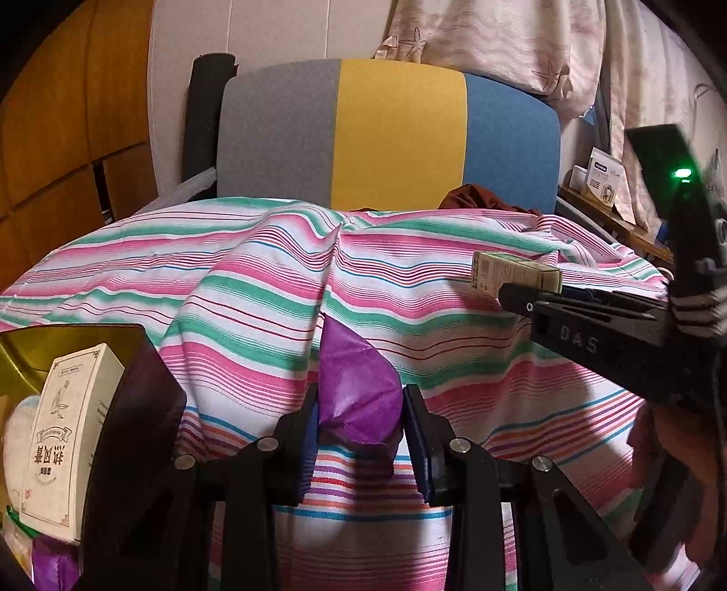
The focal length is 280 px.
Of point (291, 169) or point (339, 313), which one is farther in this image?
point (291, 169)

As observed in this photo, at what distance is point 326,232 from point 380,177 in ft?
1.760

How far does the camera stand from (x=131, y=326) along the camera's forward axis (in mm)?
104

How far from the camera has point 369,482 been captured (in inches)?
4.13

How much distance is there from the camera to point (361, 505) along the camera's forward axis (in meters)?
0.096

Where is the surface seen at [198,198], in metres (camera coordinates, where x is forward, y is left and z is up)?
(0.653, 0.469, 0.342)

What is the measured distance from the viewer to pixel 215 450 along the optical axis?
107mm

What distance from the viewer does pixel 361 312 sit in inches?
7.60

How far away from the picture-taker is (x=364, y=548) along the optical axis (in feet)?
0.268

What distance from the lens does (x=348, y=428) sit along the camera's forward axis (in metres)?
0.092

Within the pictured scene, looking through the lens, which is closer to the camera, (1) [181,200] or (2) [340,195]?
(1) [181,200]

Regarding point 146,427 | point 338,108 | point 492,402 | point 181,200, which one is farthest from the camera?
point 338,108

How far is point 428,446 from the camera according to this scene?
2.95 inches

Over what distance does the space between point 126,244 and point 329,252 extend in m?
0.296

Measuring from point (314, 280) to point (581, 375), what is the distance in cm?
22.2

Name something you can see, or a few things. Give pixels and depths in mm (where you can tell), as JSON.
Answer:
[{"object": "cream box", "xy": [68, 437]}, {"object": "green box", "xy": [514, 271], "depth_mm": 167}, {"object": "dark container", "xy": [136, 409], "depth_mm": 87}, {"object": "striped sheet", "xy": [255, 300], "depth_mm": 179}, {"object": "shelf", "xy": [609, 214]}, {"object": "purple cloth", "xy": [355, 387], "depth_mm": 101}]

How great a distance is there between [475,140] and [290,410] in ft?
2.779

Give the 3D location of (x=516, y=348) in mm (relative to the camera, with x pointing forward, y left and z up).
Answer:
(163, -103, -20)
